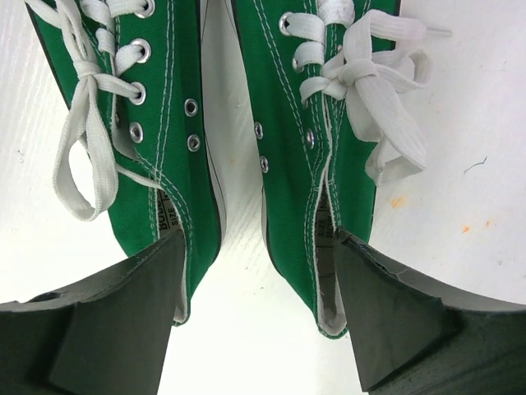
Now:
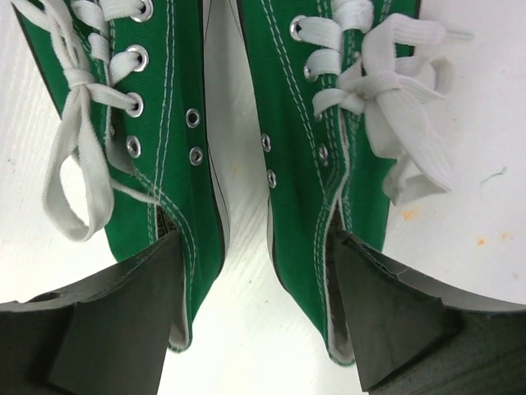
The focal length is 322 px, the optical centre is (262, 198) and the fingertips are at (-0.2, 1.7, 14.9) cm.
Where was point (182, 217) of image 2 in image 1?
[180, 198]
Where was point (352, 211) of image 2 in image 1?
[339, 193]
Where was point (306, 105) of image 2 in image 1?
[295, 95]
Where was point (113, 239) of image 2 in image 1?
[116, 222]
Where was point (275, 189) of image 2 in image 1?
[268, 176]
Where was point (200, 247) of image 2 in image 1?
[197, 227]
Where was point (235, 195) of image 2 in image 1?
[231, 185]
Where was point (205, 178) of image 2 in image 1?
[202, 164]
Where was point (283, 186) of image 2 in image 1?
[275, 172]
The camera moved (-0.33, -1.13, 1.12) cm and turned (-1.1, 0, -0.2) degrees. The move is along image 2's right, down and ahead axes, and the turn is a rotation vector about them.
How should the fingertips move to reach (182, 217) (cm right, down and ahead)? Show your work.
Same point in image 1: (180, 198)
Lens distortion: small
With the camera's turn undone = (180, 198) rotated by (1.1, 0, 0.2) degrees = (180, 192)
Disparity in y = 192 - 217 = -25 px
Pixels from centre = 192 - 198 = -6 px
Depth = (focal length × move down - pixels from centre × move ahead) / disparity = (322 × (-1.13) - (-6) × 1.12) / (-25) = (-363.86 - (-6.72)) / (-25) = -357.14 / (-25) = 14.3 cm
Right of the camera = (x - centre x) × depth / focal length = (182 - 262) × 14.3 / 322 = -3.6 cm
Down from the camera = (y - centre y) × depth / focal length = (217 - 198) × 14.3 / 322 = 0.8 cm
From the fingertips = (right, down, depth) - fingertips = (-3.6, 0.8, 14.3) - (-0.2, 1.7, 14.9) = (-3.4, -0.9, -0.6) cm
Between the fingers? maybe
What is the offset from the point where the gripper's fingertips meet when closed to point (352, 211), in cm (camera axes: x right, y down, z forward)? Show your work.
Same point in image 1: (339, 193)
Lens distortion: small
With the camera's turn undone = (339, 193) rotated by (1.1, 0, 0.2) degrees = (339, 187)
Disparity in y = 187 - 211 = -24 px
Pixels from centre = 187 - 198 = -11 px
Depth = (focal length × move down - pixels from centre × move ahead) / disparity = (322 × (-1.13) - (-11) × 1.12) / (-24) = (-363.86 - (-12.32)) / (-24) = -351.54 / (-24) = 14.6 cm
Right of the camera = (x - centre x) × depth / focal length = (352 - 262) × 14.6 / 322 = 4.1 cm
Down from the camera = (y - centre y) × depth / focal length = (211 - 198) × 14.6 / 322 = 0.6 cm
From the fingertips = (right, down, depth) - fingertips = (4.1, 0.6, 14.6) - (-0.2, 1.7, 14.9) = (4.3, -1.1, -0.3) cm
Between the fingers? maybe
